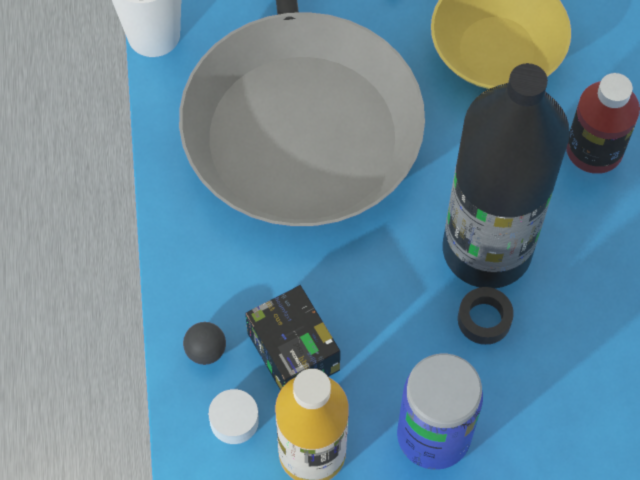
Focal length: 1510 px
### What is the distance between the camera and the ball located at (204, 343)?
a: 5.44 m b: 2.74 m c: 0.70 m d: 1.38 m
d

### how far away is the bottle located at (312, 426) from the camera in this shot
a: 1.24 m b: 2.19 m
a

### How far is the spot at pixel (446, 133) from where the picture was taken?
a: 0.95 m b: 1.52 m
b

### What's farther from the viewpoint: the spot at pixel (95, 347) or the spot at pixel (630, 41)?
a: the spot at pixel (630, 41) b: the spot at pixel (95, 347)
b

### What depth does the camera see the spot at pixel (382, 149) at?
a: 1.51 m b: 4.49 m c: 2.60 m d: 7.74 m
a

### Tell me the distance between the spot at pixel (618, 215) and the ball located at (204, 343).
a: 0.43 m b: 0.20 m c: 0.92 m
a

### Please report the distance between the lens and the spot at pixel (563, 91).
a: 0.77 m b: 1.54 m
b

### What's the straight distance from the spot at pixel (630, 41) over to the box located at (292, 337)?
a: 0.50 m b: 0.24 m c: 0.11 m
a

